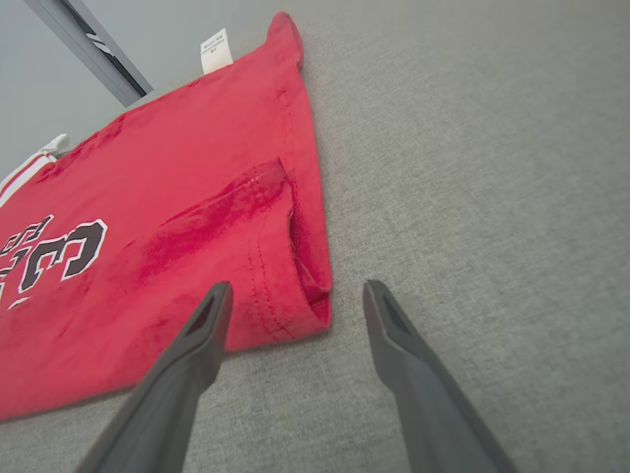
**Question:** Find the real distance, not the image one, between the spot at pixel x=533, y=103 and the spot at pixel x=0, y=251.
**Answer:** 0.359 m

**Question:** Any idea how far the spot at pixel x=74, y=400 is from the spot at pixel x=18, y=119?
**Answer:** 0.723 m

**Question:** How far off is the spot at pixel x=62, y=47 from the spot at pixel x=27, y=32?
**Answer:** 0.052 m

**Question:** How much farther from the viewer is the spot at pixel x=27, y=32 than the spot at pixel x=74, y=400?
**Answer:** 0.381 m

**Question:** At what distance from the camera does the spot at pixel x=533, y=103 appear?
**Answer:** 0.133 m

